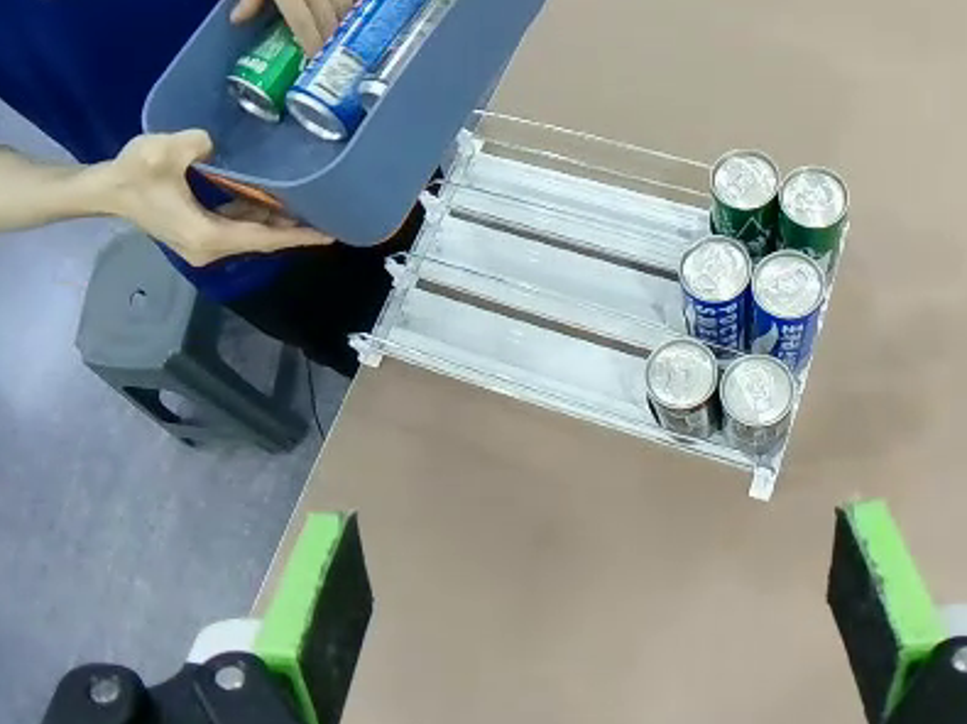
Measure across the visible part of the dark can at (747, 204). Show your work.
Real span ≈ 4.7 cm
Opposite edges: (713, 204), (777, 204)
Span in pixels = 777 - 713 = 64 px
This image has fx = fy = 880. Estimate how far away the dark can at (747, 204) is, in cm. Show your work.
Depth = focal length · real span / span in pixels = 880 · 4.7 / 64 = 64.6 cm
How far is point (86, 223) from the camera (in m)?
2.021
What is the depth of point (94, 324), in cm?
140.6
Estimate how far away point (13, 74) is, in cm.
57.0
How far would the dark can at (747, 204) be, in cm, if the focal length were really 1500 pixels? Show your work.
Depth = focal length · real span / span in pixels = 1500 · 4.7 / 64 = 110.2 cm
